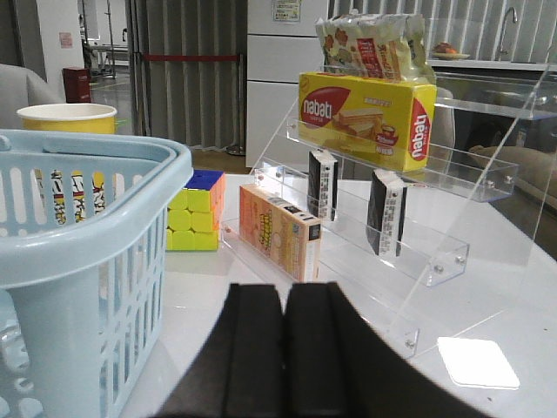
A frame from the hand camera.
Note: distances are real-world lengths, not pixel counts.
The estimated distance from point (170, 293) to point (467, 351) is 317 mm.
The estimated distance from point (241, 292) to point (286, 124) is 531 mm.
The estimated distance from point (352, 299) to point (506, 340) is 158 mm.
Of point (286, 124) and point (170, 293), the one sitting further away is point (286, 124).
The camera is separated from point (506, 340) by 434 mm.
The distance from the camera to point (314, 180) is 501 mm.
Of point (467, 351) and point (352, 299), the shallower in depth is point (467, 351).
